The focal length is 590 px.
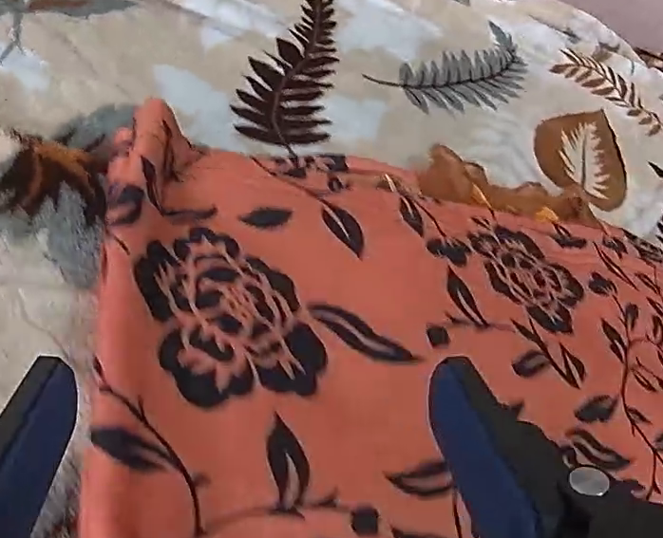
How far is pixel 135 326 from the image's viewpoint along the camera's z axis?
189 millimetres

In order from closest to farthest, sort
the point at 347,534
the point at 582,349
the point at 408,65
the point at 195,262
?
1. the point at 347,534
2. the point at 195,262
3. the point at 582,349
4. the point at 408,65

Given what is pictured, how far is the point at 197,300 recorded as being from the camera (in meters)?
0.21

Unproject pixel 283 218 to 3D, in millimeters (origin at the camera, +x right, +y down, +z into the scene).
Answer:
(-21, -22, 253)

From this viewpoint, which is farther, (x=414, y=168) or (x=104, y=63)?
(x=414, y=168)

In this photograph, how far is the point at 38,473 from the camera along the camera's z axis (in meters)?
0.09

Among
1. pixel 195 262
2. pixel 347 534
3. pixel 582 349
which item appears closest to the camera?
pixel 347 534

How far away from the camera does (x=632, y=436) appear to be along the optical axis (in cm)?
26.7

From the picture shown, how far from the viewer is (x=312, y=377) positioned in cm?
21.4

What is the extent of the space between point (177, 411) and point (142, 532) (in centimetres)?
4.4

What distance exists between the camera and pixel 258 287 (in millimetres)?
225

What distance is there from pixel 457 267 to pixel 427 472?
109 mm

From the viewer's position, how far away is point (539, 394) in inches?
10.10

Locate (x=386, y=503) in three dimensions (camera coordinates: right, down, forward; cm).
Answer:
(2.1, 8.4, 19.7)

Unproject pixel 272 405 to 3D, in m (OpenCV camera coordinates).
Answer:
(-0.020, 0.048, 0.201)

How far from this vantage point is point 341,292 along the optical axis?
0.795 ft

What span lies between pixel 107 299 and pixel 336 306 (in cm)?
9.2

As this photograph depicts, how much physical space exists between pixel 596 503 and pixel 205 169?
0.22 meters

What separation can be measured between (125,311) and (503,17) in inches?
22.03

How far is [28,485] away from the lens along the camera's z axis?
0.265ft

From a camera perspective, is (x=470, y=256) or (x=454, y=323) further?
(x=470, y=256)

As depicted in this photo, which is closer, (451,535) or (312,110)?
(451,535)

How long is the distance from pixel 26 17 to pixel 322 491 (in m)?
0.32
